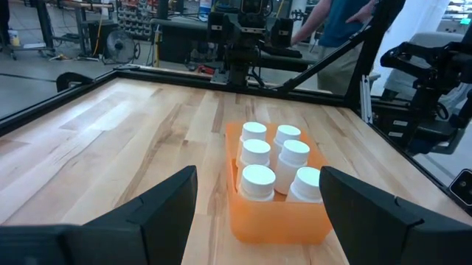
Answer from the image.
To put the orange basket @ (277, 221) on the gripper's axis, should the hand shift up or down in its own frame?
down
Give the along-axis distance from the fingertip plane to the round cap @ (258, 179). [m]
approx. 0.120 m
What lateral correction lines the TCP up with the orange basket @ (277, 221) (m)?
0.032 m right
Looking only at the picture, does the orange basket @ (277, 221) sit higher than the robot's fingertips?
no
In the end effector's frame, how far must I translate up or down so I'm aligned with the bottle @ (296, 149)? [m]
0.072 m down
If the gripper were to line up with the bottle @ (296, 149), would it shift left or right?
right
